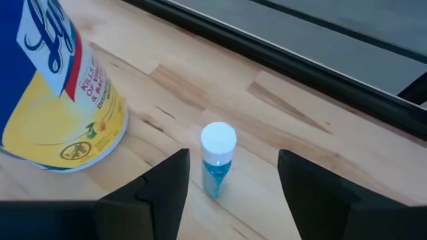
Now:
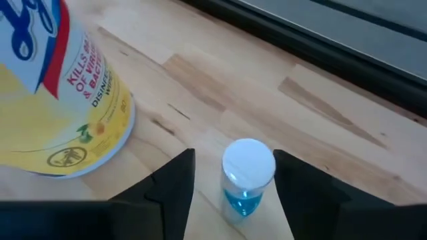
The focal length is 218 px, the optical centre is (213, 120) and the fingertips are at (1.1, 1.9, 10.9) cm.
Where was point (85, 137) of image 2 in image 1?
[91, 133]
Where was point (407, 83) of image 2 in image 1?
[349, 85]
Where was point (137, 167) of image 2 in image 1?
[133, 160]
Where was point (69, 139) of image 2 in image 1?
[79, 135]
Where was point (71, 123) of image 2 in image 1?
[81, 121]
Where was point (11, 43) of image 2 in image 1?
[47, 61]
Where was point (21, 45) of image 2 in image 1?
[54, 62]
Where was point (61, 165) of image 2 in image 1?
[70, 158]
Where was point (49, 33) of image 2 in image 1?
[70, 53]
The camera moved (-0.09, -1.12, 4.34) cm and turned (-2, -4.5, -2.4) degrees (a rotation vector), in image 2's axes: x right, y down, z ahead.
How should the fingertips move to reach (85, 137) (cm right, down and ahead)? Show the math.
Same point in image 1: (91, 133)
Lens distortion: small
With the camera's turn undone = (91, 133) rotated by (2, 4.5, 2.4) degrees = (112, 120)
Parallax in x = 112 - 85 = 27 px
Pixels from centre = 112 - 213 = -101 px
Depth = (focal length · move right - pixels from centre · move ahead) / parallax = (218 · (-0.09) - (-101) · 4.34) / 27 = (-19.62 - (-438.34)) / 27 = 418.72 / 27 = 15.5 cm
Right of the camera = (x - centre x) · depth / focal length = (85 - 213) · 15.5 / 218 = -9.1 cm
Down from the camera = (y - centre y) · depth / focal length = (137 - 120) · 15.5 / 218 = 1.2 cm
Offset = (right, down, depth) - fingertips = (-9.1, 1.2, 15.5) - (1.1, 1.9, 10.9) = (-10.2, -0.7, 4.6) cm
Between the fingers? no
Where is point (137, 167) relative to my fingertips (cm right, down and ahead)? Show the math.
Same point in image 1: (133, 160)
Lens distortion: small
With the camera's turn undone = (133, 160) rotated by (2, 4.5, 2.4) degrees = (151, 148)
Parallax in y = 148 - 167 = -19 px
Pixels from centre = 148 - 120 = 28 px
Depth = (focal length · move down - pixels from centre · move ahead) / parallax = (218 · (-1.12) - 28 · 4.34) / (-19) = (-244.16 - 121.52) / (-19) = -365.68 / (-19) = 19.2 cm
Right of the camera = (x - centre x) · depth / focal length = (137 - 213) · 19.2 / 218 = -6.7 cm
Down from the camera = (y - centre y) · depth / focal length = (167 - 120) · 19.2 / 218 = 4.1 cm
Offset = (right, down, depth) - fingertips = (-6.7, 4.1, 19.2) - (1.1, 1.9, 10.9) = (-7.8, 2.2, 8.3) cm
Between the fingers? no
